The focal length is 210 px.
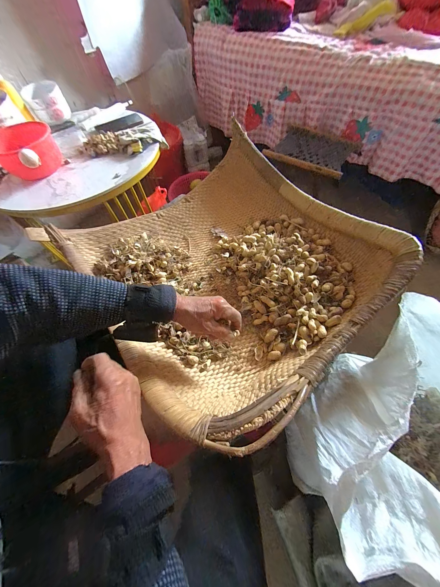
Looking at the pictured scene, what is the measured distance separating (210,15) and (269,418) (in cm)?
163.5

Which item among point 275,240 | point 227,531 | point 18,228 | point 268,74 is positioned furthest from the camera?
point 268,74

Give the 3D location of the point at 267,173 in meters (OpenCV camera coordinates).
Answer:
(0.145, -0.364, 0.637)

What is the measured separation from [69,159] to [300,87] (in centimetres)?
96.7

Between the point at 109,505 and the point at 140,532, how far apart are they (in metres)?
0.04

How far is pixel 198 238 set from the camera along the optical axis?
0.64 metres

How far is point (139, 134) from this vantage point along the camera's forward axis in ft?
2.25

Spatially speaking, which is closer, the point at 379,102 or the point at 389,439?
the point at 389,439

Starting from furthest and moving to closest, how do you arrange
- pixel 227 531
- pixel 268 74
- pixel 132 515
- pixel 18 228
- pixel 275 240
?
pixel 268 74 → pixel 18 228 → pixel 275 240 → pixel 227 531 → pixel 132 515

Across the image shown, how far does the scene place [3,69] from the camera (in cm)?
75.9

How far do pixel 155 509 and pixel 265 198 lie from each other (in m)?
0.72

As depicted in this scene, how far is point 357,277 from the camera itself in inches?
18.99

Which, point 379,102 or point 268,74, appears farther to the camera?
point 268,74

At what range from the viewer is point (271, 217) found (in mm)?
655

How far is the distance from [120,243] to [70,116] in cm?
65.8

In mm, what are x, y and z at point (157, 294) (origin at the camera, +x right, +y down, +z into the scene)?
(-100, 1, 337)

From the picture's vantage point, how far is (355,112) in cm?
84.9

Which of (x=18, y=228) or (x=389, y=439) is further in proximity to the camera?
(x=18, y=228)

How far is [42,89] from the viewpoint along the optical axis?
741 millimetres

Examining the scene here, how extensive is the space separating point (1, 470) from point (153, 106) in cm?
147.8

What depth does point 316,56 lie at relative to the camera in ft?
2.74

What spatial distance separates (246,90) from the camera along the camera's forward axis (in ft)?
3.38

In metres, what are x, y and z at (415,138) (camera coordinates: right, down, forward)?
(0.727, -0.574, 0.777)
